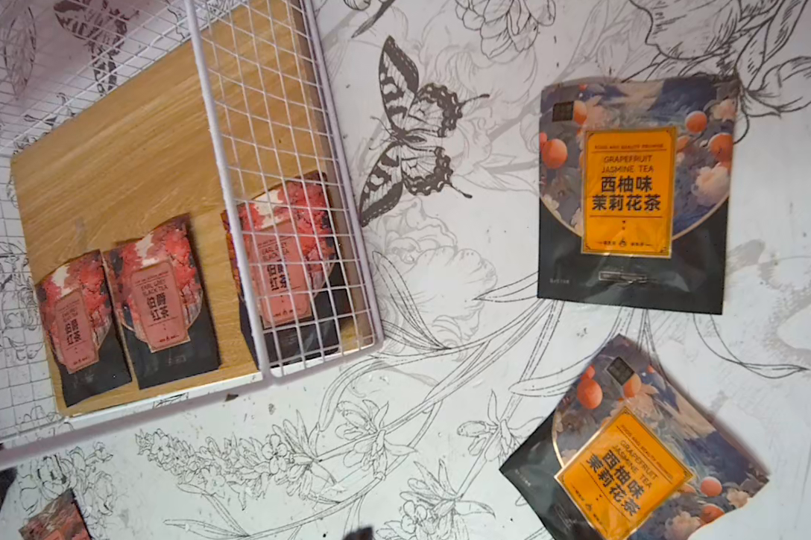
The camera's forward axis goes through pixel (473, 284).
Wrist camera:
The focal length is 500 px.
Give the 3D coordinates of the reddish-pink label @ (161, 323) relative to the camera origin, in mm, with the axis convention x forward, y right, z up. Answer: (320, -196, -28)
